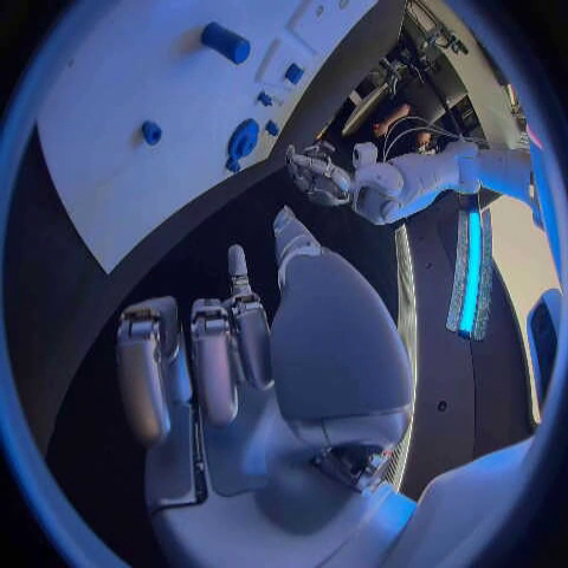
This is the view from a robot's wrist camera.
1. Not the pixel distance, the real one: how far is the spot at pixel (188, 122) from the spot at pixel (197, 161)? Roughly is fine.
0.06 m
2. Not the pixel distance, the real one: how far is the spot at pixel (246, 111) from the spot at pixel (157, 174)? Roughly is fine.
0.14 m
3. Not the pixel distance, the real one: how far is the spot at pixel (144, 282) from the spot at pixel (243, 126)? Roughly is fine.
0.27 m
4. Given the spot at pixel (220, 197) and the spot at pixel (157, 174), return the one farther from the camera.
the spot at pixel (220, 197)
5. Work out which of the spot at pixel (246, 111) and the spot at pixel (188, 122) is closer to the camera.
the spot at pixel (188, 122)
6. In this picture, how far from the camera is the spot at pixel (197, 161)? Roughly is fine.
0.17 m
7. is the camera less than 0.1 m away from the spot at pixel (144, 282)
no
